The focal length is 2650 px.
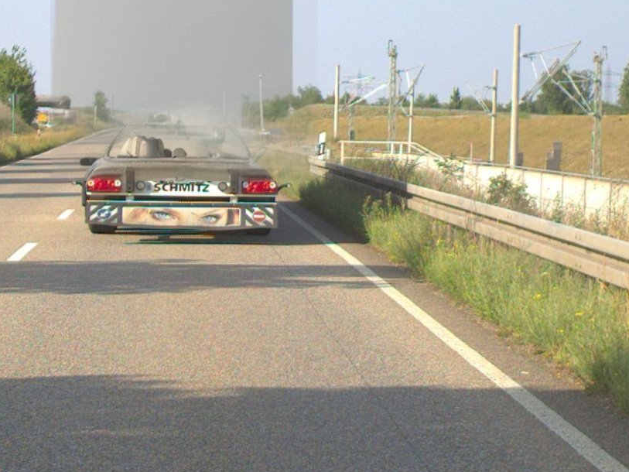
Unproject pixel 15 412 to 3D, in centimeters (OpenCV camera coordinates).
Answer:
(-154, 91, 1370)

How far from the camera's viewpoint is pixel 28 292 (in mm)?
22892

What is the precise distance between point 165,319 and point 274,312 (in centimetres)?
130

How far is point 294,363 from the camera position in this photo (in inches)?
662

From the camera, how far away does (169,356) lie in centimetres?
1715

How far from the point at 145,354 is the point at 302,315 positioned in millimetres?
3651

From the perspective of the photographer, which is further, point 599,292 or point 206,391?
point 599,292

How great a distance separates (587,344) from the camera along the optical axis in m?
15.8

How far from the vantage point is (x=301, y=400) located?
14.6 m

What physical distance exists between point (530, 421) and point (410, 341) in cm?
491

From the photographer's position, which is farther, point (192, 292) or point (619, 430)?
point (192, 292)

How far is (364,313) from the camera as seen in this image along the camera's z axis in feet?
70.0

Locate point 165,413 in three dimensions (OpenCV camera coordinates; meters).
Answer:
(-0.77, 0.91, 13.74)

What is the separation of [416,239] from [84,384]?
13391mm

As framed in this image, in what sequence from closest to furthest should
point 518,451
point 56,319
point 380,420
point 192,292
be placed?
1. point 518,451
2. point 380,420
3. point 56,319
4. point 192,292

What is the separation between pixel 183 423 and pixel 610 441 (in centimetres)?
213

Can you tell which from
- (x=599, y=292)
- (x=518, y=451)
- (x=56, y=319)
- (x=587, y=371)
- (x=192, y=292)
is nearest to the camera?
(x=518, y=451)

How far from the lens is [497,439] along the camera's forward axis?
1295cm

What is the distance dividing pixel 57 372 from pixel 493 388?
2638 millimetres

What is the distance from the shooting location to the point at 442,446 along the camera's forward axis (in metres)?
12.7

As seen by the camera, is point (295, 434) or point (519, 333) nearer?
point (295, 434)

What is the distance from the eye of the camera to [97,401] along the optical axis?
14.3 metres

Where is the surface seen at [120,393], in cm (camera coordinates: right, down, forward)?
(-108, 87, 1469)
